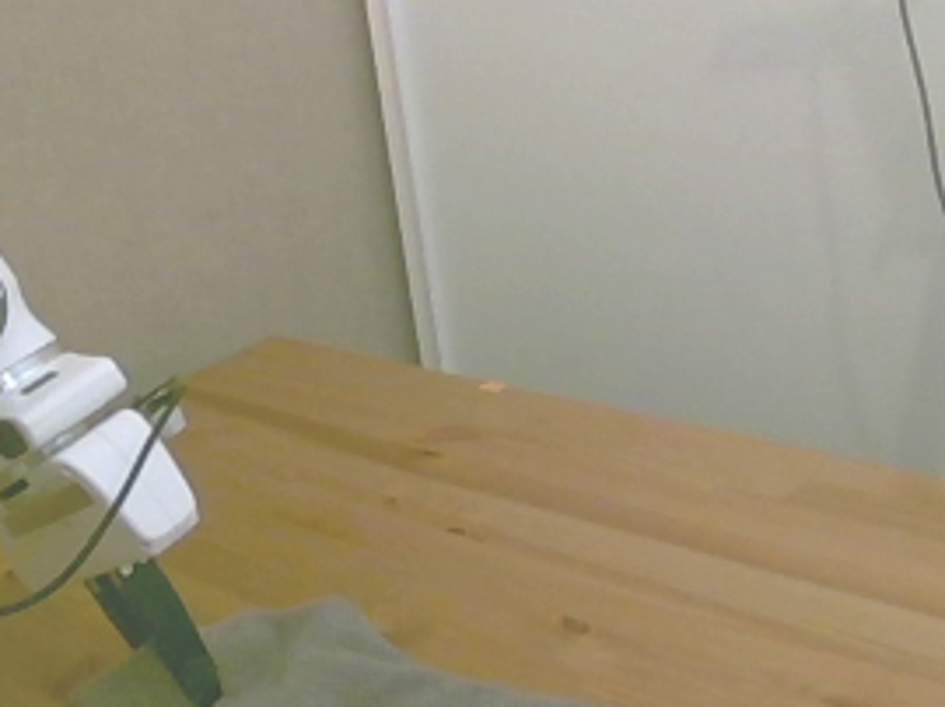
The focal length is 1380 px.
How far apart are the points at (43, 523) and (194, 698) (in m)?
0.13
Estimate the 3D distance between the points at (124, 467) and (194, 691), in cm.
15.7
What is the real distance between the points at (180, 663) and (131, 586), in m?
0.05
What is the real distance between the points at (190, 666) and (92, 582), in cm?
7.7
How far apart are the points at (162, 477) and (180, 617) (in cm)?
11.0
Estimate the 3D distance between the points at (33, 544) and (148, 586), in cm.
8.9
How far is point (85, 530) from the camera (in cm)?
75.9
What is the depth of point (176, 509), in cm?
72.7
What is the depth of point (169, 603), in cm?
78.6
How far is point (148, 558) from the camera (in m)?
0.78
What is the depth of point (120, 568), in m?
0.77
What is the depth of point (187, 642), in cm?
78.9
